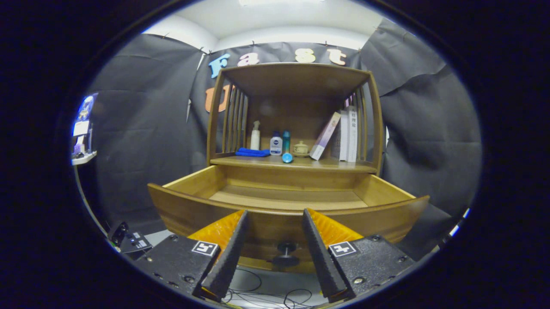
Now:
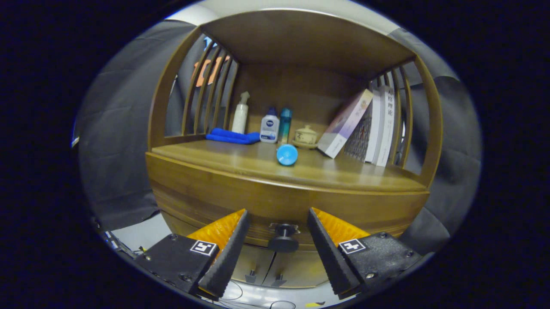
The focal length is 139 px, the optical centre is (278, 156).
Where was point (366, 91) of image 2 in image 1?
[335, 113]
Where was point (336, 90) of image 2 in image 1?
[319, 112]
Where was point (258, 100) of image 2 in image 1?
[265, 125]
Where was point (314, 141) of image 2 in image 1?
[306, 151]
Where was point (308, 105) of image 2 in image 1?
[301, 126]
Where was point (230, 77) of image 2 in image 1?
[244, 108]
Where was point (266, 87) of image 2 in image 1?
[270, 115]
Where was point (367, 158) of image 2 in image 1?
[341, 158]
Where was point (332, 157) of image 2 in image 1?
[316, 159]
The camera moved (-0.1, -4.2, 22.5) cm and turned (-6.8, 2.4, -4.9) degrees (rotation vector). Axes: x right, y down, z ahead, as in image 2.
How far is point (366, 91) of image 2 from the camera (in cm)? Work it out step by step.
Same point in image 1: (335, 113)
Lens distortion: too large to triangulate
Depth by eye ~ 27.8 cm
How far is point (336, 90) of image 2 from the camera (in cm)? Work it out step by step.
Same point in image 1: (319, 112)
Lens distortion: too large to triangulate
Depth by eye ~ 43.4 cm
